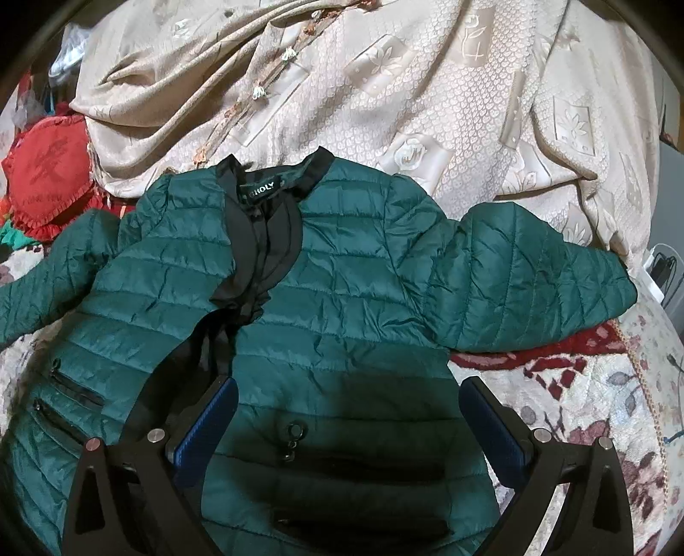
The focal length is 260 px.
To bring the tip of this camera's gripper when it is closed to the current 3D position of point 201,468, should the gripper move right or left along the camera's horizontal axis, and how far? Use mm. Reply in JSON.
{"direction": "left", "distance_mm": 50}

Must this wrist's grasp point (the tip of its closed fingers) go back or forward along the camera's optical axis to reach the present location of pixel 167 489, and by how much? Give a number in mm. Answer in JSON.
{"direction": "back", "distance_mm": 86}

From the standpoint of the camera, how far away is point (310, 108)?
1.061ft

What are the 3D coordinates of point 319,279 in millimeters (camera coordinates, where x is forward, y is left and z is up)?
(294, 27, 24)

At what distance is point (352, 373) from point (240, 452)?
0.361ft

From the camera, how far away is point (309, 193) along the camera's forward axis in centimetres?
31.9

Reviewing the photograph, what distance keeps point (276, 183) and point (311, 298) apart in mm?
174

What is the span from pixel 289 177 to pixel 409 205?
0.541 feet

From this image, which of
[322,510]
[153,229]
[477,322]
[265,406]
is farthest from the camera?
[153,229]

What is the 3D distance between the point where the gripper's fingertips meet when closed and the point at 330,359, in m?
0.10

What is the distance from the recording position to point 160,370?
17.0 centimetres

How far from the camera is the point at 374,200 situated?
12.36 inches

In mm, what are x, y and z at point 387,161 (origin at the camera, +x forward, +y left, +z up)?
(344, -64, 204)

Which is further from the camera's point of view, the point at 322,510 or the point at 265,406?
the point at 265,406

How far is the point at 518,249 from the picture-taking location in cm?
24.0

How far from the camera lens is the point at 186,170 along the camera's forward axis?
0.34 m

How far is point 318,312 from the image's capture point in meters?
0.27

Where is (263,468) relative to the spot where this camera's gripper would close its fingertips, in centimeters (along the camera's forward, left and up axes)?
(0.8, 5.1, -6.8)

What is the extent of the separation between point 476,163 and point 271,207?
28.7 cm

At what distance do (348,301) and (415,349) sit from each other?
3.42 inches

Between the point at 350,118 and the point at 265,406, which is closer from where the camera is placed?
the point at 265,406

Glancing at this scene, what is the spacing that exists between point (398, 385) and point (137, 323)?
26.5cm

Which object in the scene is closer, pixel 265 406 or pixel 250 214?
pixel 265 406

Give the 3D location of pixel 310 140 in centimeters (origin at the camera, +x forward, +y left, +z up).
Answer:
(35.7, 5.2, 25.3)

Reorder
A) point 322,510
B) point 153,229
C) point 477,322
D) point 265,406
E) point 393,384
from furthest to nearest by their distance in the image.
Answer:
point 153,229 → point 477,322 → point 393,384 → point 265,406 → point 322,510

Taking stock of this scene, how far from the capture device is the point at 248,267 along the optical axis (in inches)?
11.35

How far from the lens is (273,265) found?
295 millimetres
